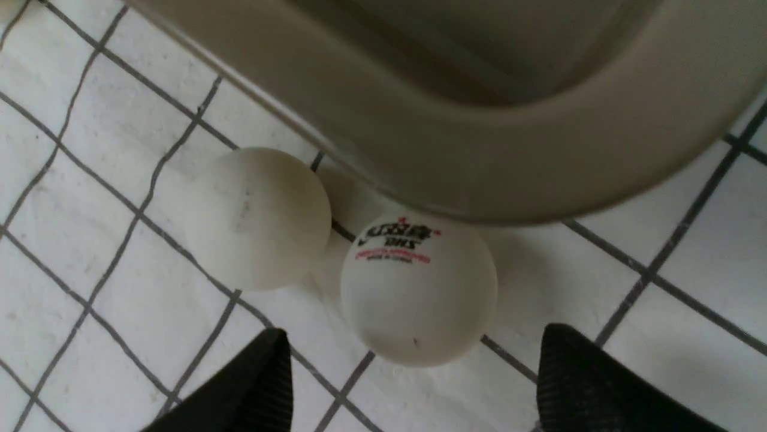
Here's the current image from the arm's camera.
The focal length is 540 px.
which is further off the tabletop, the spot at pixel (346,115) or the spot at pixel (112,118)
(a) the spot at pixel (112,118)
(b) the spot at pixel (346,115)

b

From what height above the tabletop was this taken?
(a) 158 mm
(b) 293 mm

a

